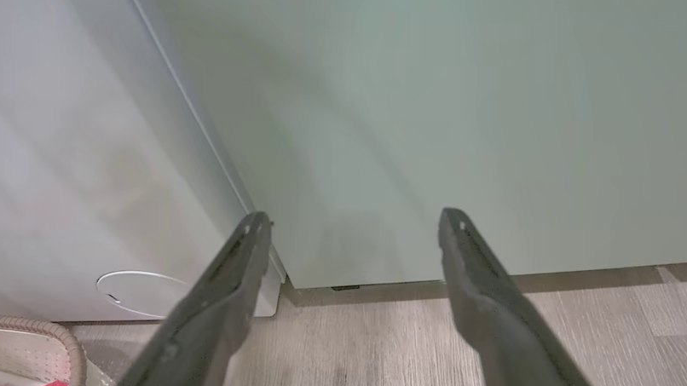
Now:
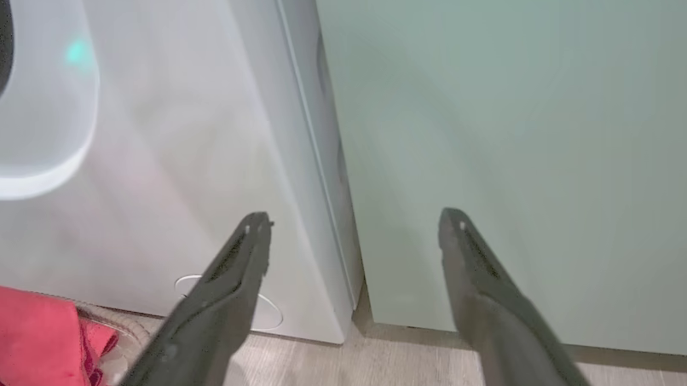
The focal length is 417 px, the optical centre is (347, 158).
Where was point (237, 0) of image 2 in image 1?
[78, 1]
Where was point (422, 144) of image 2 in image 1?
[285, 115]
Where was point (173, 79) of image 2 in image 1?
[36, 83]
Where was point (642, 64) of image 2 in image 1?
[446, 21]
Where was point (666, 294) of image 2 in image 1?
[531, 219]
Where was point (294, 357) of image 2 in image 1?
hidden
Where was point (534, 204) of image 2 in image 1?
[398, 156]
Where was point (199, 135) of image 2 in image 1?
[76, 134]
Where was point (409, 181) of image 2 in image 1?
[285, 150]
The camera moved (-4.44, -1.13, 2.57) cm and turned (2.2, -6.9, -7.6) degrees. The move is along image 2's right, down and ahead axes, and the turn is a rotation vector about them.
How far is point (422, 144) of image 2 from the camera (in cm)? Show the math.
Same point in image 1: (285, 115)
Lens distortion: small
With the camera's turn undone = (285, 115) rotated by (-2.2, 6.9, 7.6) degrees = (341, 127)
Shift in x = 341 - 422 = -81 px
Pixels from centre = 341 - 347 = -6 px
Depth = (focal length * move right - pixels from centre * move ahead) / shift = (417 * (-4.44) - (-6) * 2.57) / (-81) = (-1851.48 - (-15.42)) / (-81) = -1836.06 / (-81) = 22.7 cm
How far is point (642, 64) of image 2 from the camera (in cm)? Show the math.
Same point in image 1: (446, 21)
Lens distortion: small
With the camera's turn undone = (446, 21) rotated by (-2.2, 6.9, 7.6) degrees = (516, 51)
Shift in x = 516 - 642 = -126 px
Pixels from centre = 516 - 347 = 169 px
Depth = (focal length * move right - pixels from centre * move ahead) / shift = (417 * (-4.44) - 169 * 2.57) / (-126) = (-1851.48 - 434.33) / (-126) = -2285.81 / (-126) = 18.1 cm
